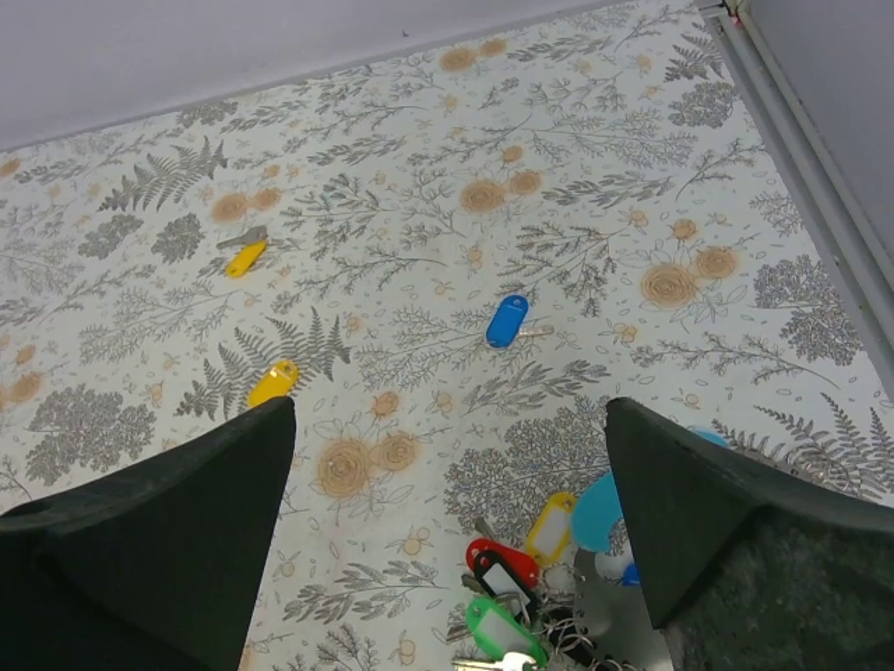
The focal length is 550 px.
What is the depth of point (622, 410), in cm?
13.7
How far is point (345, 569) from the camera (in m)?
0.367
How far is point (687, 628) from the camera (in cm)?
9.7
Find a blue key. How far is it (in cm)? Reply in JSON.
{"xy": [507, 320], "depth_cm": 42.4}
